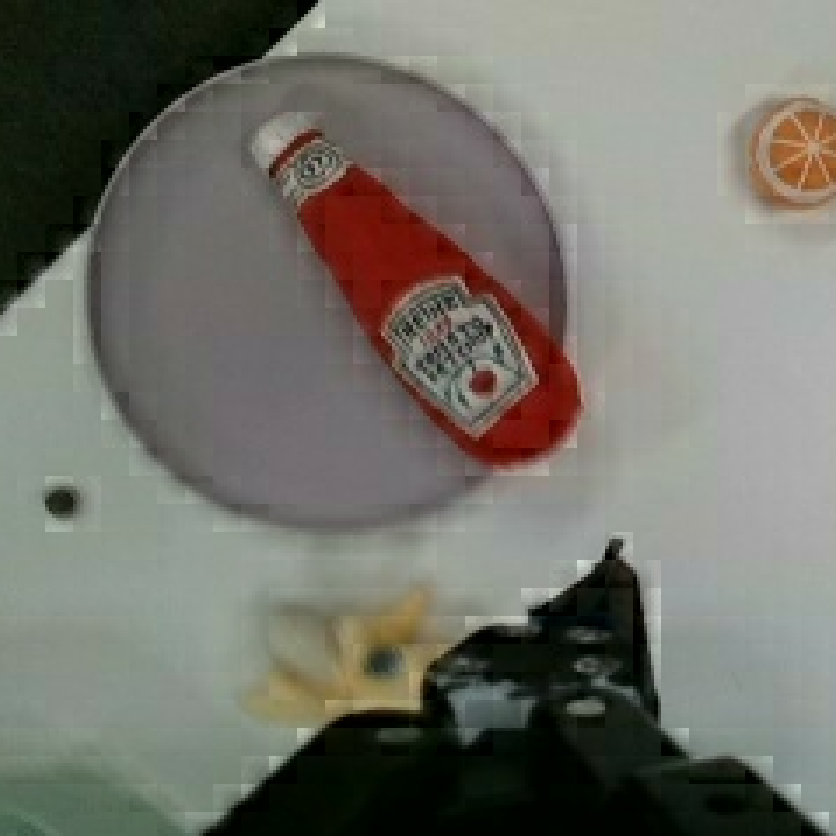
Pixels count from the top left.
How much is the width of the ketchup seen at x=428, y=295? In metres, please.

approx. 0.057 m

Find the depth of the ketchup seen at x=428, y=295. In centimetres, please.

approx. 49.3 cm

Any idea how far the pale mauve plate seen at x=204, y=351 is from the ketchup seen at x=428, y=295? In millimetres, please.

approx. 124 mm

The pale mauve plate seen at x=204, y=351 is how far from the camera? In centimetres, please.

approx. 53.3 cm

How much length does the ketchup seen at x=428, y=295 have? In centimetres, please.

approx. 20.5 cm

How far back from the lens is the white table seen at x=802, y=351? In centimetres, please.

approx. 55.3 cm

